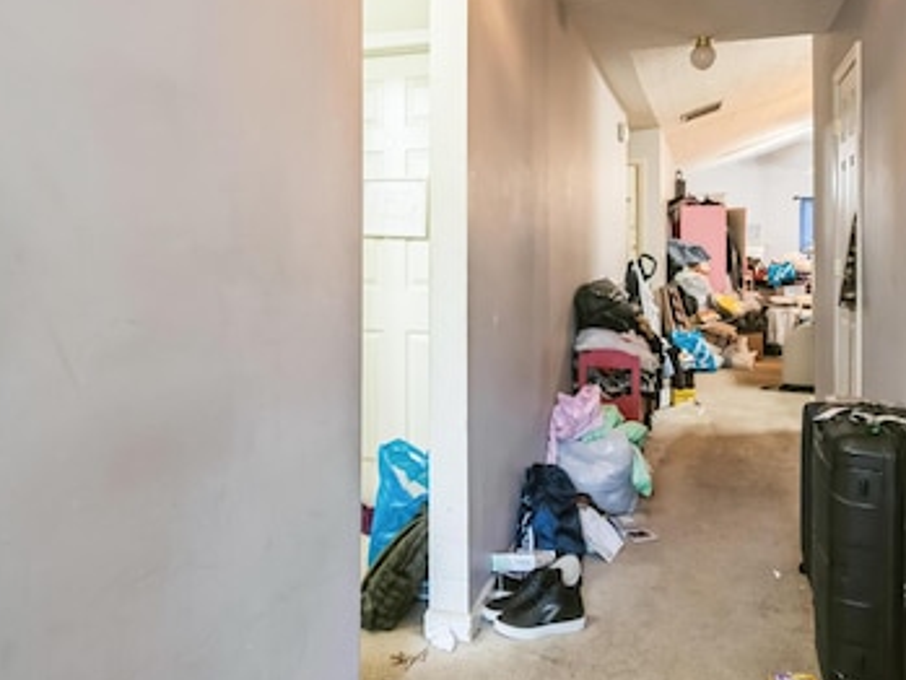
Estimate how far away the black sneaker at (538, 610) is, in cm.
227.3
